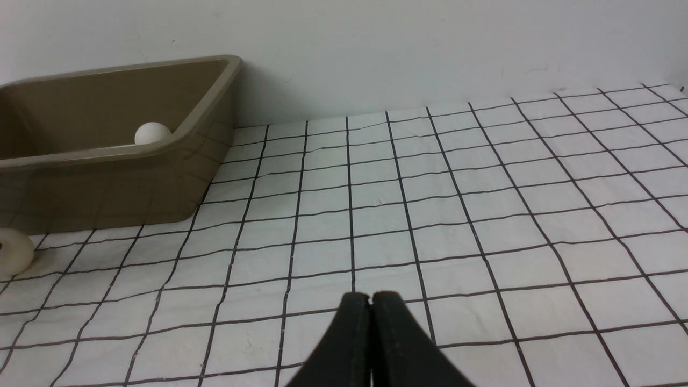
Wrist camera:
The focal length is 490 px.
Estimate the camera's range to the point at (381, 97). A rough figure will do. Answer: Roughly 586 millimeters.
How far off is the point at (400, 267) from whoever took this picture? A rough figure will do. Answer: Roughly 361 millimeters.
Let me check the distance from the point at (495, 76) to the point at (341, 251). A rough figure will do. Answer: Roughly 314 millimeters.
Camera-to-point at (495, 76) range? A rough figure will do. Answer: Roughly 569 millimeters.
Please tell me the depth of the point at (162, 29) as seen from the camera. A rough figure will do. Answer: Roughly 544 millimeters.
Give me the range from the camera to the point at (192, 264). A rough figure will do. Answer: Roughly 396 millimeters.
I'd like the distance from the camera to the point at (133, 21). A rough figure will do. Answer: Roughly 539 millimeters.
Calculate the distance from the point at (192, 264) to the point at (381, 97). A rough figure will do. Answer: Roughly 307 millimeters.
